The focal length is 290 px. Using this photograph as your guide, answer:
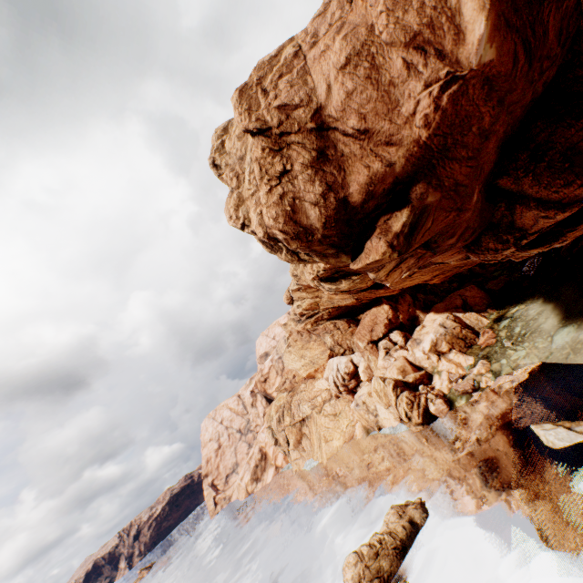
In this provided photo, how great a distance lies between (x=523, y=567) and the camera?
1628cm

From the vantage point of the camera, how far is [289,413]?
238ft

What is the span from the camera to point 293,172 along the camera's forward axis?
18.1 meters

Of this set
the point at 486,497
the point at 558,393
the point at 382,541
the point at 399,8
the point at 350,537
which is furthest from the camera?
the point at 350,537

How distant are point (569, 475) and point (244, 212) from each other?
28.6 m

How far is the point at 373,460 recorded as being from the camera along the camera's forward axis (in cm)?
4209

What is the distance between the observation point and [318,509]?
4131cm

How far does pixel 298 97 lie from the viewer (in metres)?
16.5

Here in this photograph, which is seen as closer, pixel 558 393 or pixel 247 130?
pixel 247 130

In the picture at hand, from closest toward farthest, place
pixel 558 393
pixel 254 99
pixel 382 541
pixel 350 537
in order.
pixel 254 99
pixel 382 541
pixel 558 393
pixel 350 537

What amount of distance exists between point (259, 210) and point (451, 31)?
1348 centimetres

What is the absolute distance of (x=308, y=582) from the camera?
2906 cm

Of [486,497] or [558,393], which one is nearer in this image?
[486,497]

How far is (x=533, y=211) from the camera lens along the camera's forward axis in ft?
67.0

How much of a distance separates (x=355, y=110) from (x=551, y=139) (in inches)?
530

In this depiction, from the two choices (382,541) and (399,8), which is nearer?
(399,8)

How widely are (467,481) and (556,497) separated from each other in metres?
7.65

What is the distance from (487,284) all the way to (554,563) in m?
41.9

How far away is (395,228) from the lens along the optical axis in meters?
18.0

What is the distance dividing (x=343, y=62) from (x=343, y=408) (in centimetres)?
6124

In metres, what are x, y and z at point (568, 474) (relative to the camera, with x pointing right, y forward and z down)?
(18.01, 18.92, 11.86)

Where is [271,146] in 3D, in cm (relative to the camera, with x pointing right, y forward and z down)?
(-129, 1839, -917)

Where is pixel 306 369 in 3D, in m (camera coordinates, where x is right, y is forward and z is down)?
(3.78, 73.31, 19.59)
